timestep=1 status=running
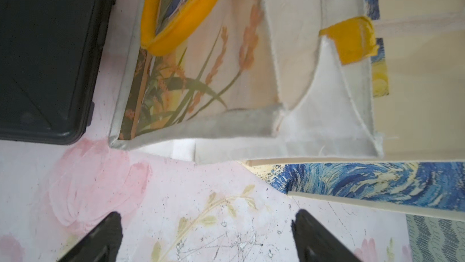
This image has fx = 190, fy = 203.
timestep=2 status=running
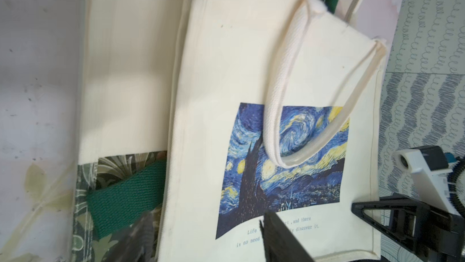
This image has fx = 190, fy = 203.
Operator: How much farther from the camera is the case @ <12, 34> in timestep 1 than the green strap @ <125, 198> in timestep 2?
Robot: 2.7 cm
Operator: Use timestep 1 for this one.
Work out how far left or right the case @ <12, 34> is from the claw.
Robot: 17.3 cm to the left
